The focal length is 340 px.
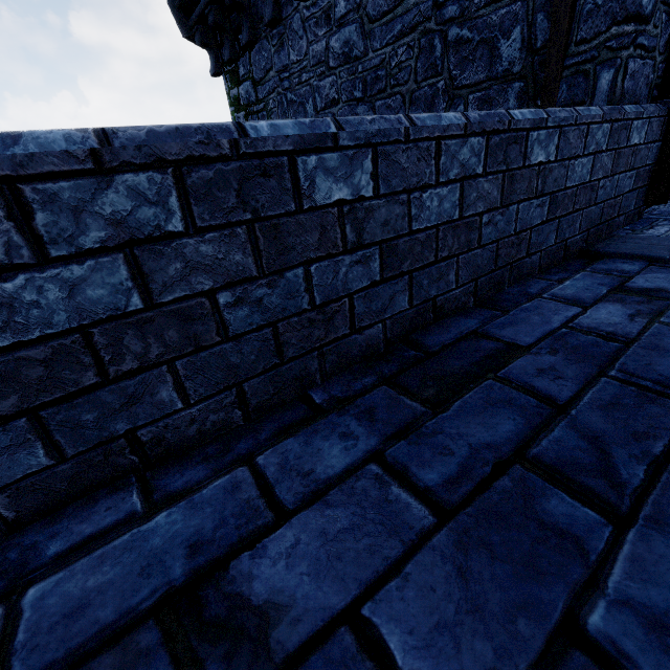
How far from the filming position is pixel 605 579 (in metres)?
0.73

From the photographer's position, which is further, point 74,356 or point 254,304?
point 254,304

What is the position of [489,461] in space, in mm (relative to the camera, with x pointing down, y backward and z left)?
(391, -1039, -479)

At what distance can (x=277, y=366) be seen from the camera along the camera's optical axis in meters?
1.36

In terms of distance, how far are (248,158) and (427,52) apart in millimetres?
3986

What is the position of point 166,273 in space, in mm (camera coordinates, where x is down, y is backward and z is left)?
(-186, -1017, 510)

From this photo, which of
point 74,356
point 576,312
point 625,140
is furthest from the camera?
point 625,140

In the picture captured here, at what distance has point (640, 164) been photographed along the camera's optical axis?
2941mm

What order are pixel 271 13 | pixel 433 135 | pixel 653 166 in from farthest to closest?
pixel 271 13, pixel 653 166, pixel 433 135

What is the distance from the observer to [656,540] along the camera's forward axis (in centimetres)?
77

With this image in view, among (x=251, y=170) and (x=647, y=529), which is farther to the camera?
(x=251, y=170)

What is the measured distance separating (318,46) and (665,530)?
652 cm

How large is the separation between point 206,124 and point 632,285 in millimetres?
2510

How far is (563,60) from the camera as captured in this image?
8.86ft

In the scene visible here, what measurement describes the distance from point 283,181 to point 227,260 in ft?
1.08

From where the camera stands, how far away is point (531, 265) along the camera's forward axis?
2340 millimetres

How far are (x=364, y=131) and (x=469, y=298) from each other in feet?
3.82

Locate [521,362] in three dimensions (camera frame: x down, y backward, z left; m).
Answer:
(0.12, -1.48, -0.83)

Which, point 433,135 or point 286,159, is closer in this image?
point 286,159

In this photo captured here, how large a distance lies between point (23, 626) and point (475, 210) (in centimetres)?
223

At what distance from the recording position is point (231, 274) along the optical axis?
1.13 m

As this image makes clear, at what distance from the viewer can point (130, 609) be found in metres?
0.78

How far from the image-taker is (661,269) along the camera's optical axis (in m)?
2.24
